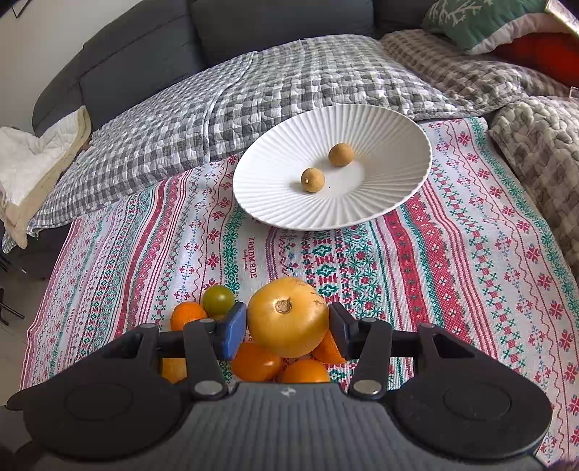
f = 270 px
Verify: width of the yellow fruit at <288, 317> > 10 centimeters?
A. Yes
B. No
B
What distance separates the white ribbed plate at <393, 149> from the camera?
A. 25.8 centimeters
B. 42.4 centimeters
A
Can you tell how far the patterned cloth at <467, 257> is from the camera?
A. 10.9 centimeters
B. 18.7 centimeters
B
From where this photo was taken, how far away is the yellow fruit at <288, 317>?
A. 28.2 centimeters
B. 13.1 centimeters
B
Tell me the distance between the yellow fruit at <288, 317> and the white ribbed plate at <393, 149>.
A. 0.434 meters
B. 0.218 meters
B
